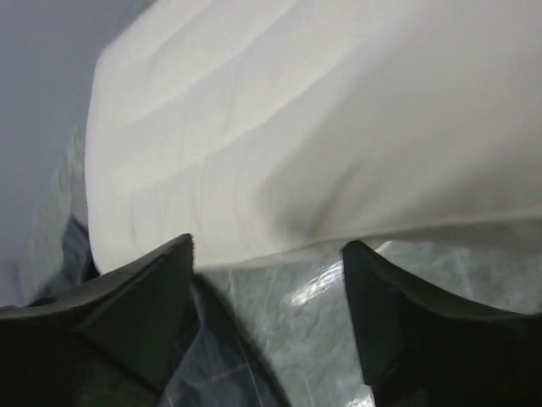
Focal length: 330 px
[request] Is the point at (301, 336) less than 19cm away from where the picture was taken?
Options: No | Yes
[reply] No
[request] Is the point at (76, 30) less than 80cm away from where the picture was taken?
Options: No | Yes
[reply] Yes
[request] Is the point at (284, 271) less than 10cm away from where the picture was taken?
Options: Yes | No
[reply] No
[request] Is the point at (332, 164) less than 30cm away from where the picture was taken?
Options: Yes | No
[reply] Yes
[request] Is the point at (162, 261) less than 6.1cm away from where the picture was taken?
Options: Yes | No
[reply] No
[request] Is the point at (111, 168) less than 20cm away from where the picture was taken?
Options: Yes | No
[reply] No
